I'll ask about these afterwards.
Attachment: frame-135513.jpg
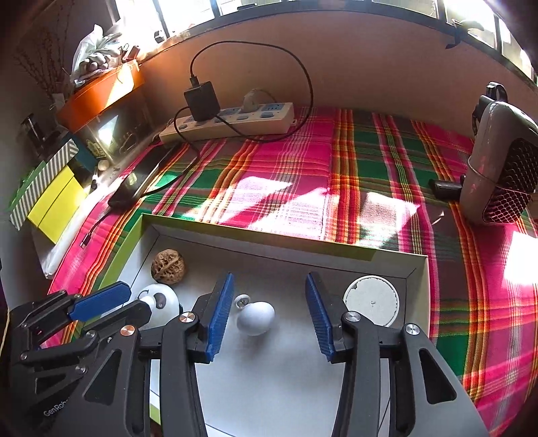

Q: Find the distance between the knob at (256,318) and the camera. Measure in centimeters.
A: 11.9 cm
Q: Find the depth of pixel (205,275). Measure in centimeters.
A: 16.4 cm
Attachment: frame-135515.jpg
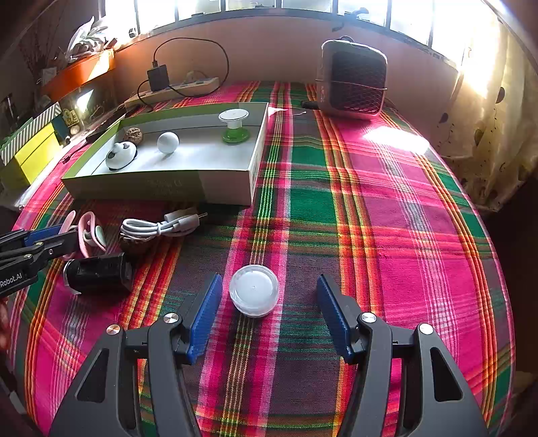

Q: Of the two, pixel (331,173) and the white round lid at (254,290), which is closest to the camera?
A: the white round lid at (254,290)
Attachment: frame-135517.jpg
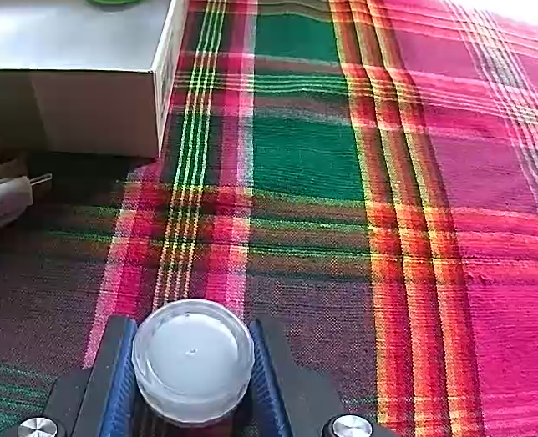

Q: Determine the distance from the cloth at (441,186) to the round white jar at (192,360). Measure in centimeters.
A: 10.9 cm
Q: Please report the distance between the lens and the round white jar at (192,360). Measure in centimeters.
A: 11.0 cm
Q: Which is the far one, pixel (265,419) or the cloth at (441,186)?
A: the cloth at (441,186)
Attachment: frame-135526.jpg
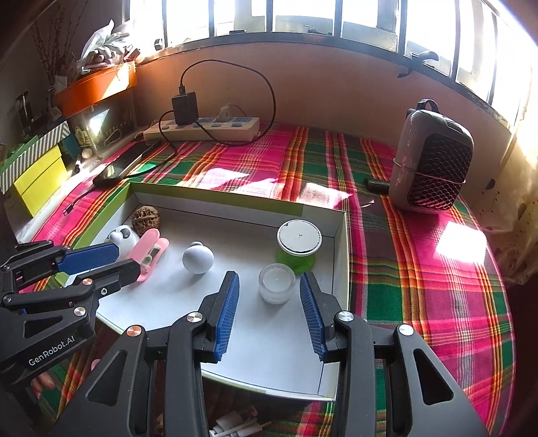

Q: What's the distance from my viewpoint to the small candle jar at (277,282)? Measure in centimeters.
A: 14.5 cm
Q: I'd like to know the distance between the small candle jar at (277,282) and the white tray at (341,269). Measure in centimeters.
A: 5.0 cm
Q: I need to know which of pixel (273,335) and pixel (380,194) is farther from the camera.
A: pixel (380,194)
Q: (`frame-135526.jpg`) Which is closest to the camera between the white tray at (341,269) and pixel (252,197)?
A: the white tray at (341,269)
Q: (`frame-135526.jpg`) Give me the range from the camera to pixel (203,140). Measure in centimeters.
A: 36.2 cm
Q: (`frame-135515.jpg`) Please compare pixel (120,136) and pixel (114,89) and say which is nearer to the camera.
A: pixel (120,136)
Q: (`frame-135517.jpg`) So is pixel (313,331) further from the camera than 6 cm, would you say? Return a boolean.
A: true
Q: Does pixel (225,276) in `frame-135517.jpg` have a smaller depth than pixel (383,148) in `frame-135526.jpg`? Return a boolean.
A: true
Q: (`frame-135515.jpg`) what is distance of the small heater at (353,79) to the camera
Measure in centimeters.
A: 23.1 cm
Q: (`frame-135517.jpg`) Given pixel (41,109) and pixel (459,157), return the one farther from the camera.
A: pixel (459,157)
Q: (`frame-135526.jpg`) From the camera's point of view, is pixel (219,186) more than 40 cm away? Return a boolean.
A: false
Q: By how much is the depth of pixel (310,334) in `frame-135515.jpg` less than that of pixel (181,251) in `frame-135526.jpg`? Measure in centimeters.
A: 7.7 cm
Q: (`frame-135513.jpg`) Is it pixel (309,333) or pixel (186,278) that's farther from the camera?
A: pixel (186,278)
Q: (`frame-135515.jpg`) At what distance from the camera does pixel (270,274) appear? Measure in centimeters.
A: 11.2 cm
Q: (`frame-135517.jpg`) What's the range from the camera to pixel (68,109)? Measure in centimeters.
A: 14.6 cm
